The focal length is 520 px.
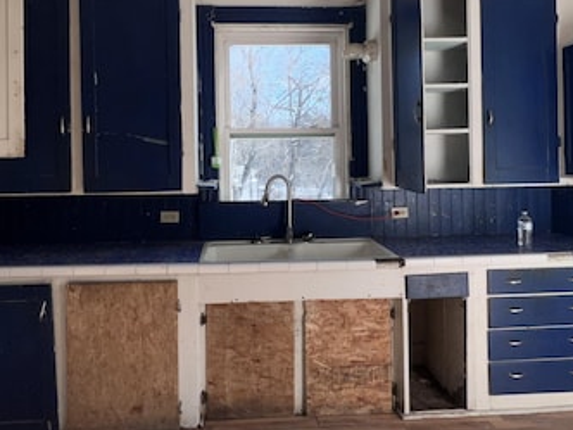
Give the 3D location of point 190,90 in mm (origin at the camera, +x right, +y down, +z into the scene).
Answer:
(-526, -682, 2759)

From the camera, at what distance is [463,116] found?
3.11 meters

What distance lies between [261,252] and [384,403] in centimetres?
102

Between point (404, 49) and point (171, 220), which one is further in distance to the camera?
point (171, 220)

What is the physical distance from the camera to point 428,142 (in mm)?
3218

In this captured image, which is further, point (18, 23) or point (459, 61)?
point (459, 61)

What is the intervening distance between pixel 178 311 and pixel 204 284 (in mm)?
183

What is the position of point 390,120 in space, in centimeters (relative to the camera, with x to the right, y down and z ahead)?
(56, -52, 282)

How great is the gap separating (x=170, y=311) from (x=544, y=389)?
76.8 inches

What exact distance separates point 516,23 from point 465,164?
33.2 inches

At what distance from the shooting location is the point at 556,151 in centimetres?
298

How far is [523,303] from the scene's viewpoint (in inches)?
110

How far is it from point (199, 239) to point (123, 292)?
0.71 metres

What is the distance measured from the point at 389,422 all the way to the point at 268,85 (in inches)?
78.7

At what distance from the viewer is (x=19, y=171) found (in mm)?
2741

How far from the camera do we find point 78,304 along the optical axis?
8.30 ft

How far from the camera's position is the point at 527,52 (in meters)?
2.90

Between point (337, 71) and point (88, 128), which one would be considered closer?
point (88, 128)

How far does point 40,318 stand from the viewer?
2.52m

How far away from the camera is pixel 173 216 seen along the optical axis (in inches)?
122

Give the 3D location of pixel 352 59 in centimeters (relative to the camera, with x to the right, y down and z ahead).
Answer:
(40, -95, 311)
